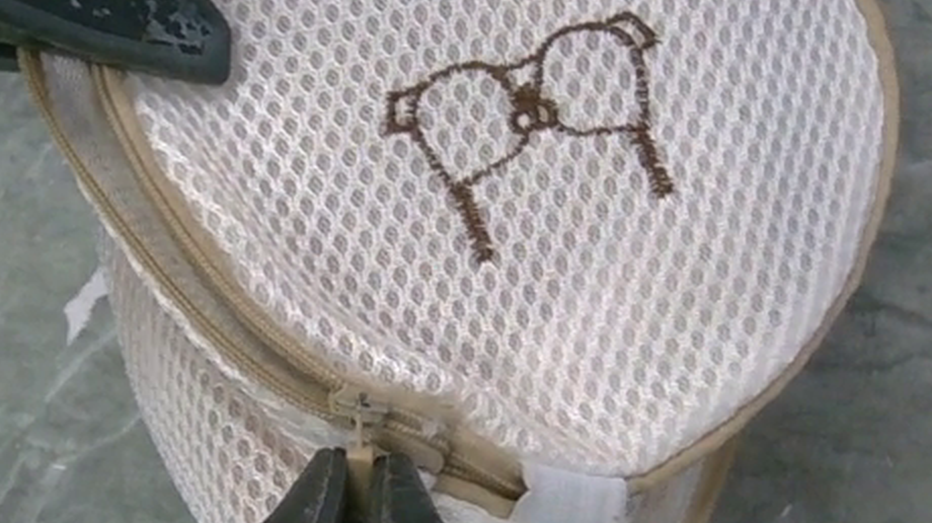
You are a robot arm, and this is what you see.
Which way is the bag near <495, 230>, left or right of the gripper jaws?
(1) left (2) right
(2) right
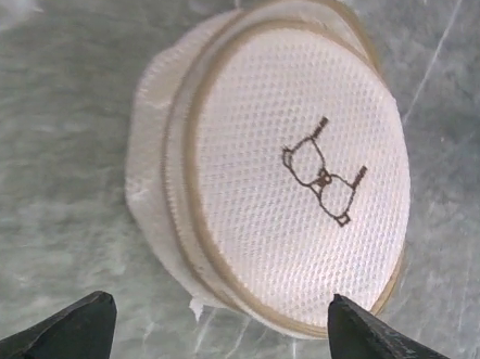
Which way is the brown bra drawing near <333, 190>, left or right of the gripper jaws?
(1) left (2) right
(2) right
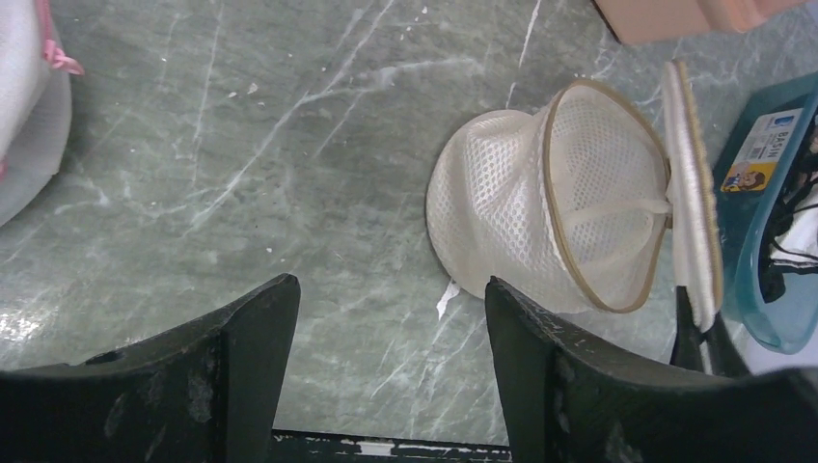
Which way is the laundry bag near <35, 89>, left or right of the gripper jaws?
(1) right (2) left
(2) left
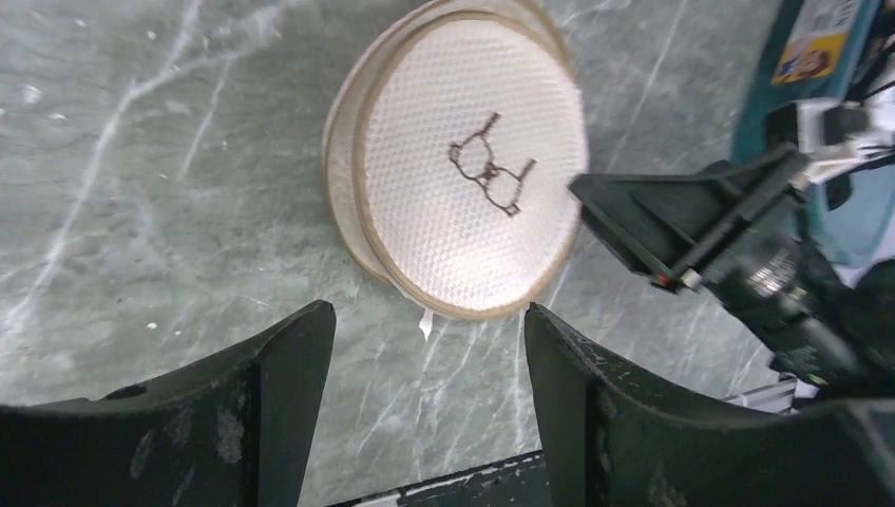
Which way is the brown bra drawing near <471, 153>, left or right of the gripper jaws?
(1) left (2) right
(2) right
